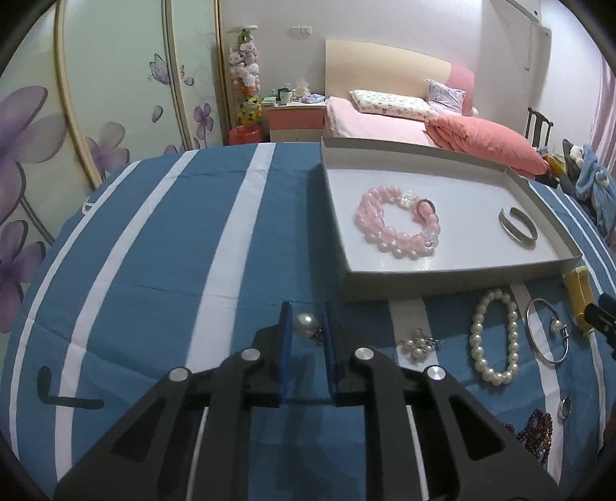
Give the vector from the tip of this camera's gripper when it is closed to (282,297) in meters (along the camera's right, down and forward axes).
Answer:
(-0.017, -0.003, 0.029)

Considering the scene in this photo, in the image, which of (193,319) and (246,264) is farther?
(246,264)

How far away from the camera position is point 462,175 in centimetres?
28.2

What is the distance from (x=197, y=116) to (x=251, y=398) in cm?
170.4

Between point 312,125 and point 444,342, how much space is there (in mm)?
1869

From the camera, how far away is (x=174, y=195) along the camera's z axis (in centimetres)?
25.0

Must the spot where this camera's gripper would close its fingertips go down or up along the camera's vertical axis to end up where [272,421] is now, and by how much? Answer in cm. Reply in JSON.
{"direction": "down", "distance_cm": 5.7}

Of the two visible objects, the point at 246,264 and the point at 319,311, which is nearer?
the point at 319,311

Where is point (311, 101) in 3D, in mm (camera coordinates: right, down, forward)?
(30, -1183, 1599)

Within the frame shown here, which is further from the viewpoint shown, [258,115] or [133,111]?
[258,115]

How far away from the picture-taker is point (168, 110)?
969 mm

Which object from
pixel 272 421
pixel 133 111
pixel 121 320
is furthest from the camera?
pixel 133 111

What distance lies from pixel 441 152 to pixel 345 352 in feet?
1.038

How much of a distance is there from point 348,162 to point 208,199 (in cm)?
17.4

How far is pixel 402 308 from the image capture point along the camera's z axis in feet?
0.498

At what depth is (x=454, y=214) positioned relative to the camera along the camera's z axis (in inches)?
8.83

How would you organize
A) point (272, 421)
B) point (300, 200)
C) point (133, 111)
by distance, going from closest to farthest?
1. point (272, 421)
2. point (300, 200)
3. point (133, 111)

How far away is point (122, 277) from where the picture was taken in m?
0.166

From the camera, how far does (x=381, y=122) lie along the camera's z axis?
132.2 centimetres

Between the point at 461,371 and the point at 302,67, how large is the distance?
220.8 centimetres

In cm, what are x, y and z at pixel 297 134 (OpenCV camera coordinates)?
(-7.7, -94.2, 174.4)

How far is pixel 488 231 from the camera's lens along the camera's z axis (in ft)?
0.680

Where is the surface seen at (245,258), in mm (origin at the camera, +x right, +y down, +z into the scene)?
(-49, 6, 183)

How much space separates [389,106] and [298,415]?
1.832 metres

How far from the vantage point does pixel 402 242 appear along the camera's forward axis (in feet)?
0.599

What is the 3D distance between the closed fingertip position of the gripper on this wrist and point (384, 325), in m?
0.054

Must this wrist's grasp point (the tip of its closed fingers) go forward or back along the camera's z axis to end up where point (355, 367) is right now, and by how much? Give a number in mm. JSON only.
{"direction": "back", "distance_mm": 57}
